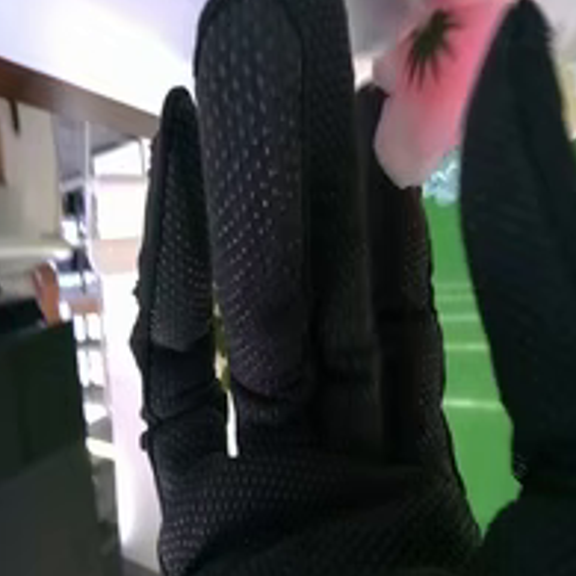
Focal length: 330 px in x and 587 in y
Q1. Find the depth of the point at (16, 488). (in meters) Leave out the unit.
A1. 0.657

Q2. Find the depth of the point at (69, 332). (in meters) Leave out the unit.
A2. 0.749

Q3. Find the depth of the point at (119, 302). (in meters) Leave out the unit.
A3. 3.116

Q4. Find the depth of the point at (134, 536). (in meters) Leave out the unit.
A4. 3.226

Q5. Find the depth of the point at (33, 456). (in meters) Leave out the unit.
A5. 0.682

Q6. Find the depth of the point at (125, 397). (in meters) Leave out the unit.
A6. 3.155

